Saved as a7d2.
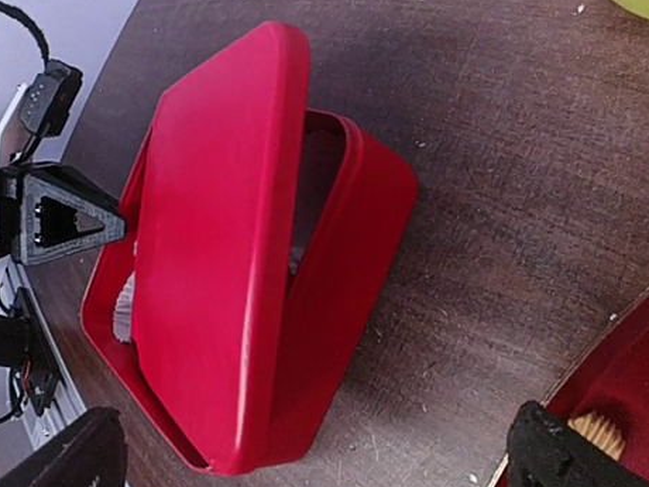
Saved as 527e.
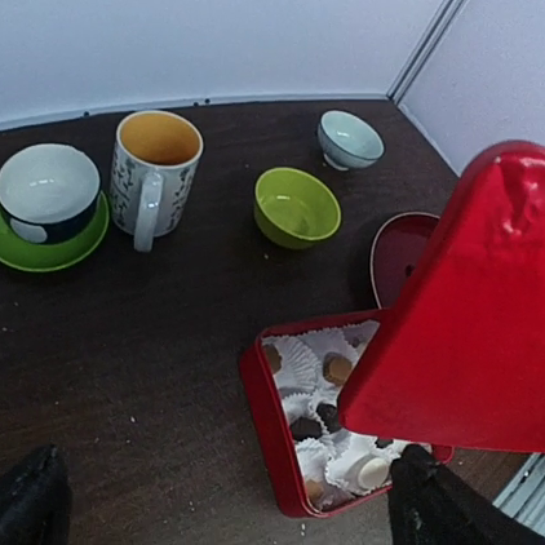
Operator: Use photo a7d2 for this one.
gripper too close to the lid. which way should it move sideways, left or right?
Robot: right
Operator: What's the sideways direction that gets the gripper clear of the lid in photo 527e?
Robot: left
